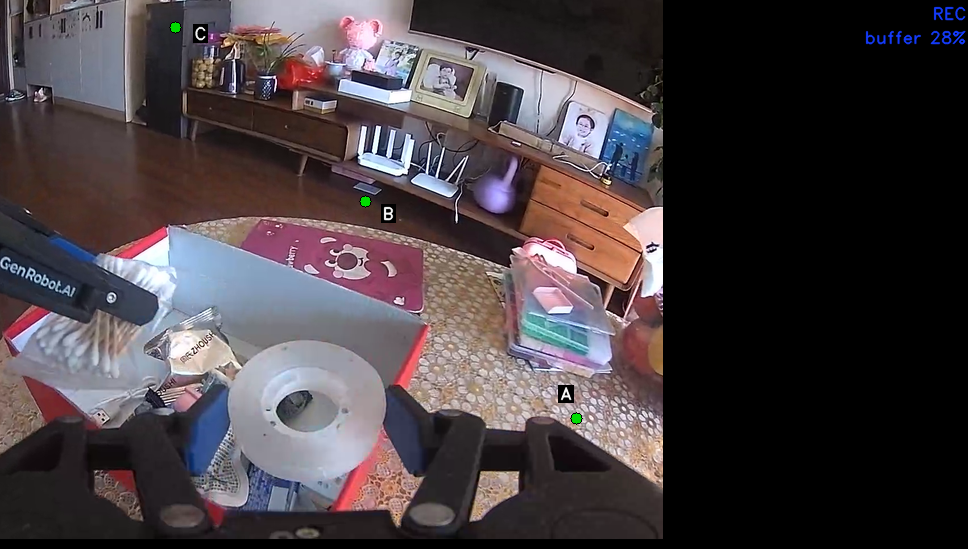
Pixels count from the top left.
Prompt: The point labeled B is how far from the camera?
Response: 199.9 cm

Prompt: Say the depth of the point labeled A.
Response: 40.6 cm

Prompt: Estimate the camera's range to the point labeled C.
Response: 212.8 cm

